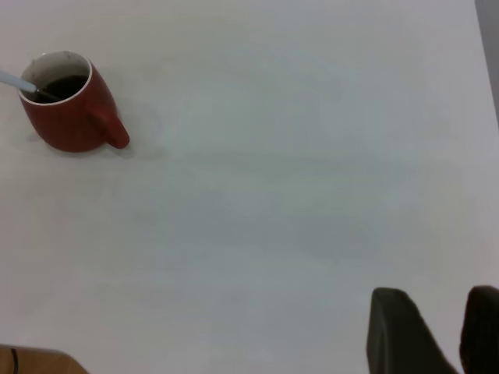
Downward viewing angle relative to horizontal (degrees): 60 deg
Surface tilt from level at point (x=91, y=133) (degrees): 88 deg
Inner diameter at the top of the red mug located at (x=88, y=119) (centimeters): 8 centimeters
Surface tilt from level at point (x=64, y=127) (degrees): 89 deg
